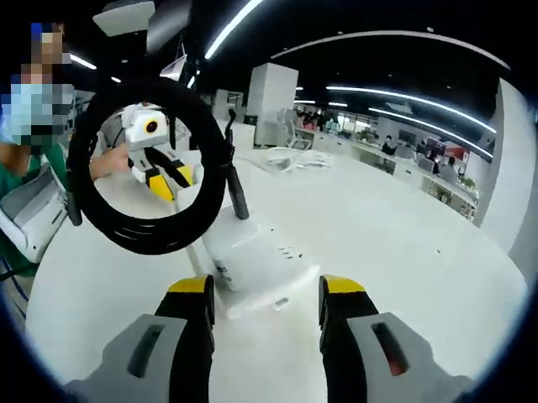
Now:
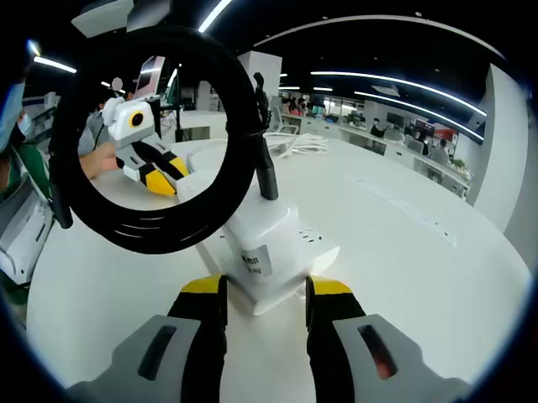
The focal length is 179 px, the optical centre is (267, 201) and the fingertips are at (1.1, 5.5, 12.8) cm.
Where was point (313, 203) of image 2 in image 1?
[306, 217]
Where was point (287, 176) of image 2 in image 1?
[288, 191]
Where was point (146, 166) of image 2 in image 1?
[152, 170]
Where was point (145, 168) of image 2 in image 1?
[151, 172]
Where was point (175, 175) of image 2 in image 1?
[180, 182]
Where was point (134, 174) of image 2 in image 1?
[141, 175]
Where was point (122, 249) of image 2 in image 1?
[121, 248]
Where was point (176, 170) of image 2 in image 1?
[182, 177]
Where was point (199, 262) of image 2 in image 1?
[187, 262]
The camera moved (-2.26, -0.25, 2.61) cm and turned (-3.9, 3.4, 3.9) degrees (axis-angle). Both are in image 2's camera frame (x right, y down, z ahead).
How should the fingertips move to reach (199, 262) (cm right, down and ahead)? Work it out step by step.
Match in image 1: (187, 262)
Lens distortion: too large to triangulate
Depth by eye ≈ 14.7 cm
Right of the camera ≈ -6.2 cm
Down from the camera ≈ 5.5 cm
From the fingertips = (right, down, depth) - fingertips = (-6.2, 5.5, 14.7) - (1.1, 5.5, 12.8) = (-7.3, 0.0, 1.9) cm
Between the fingers? no
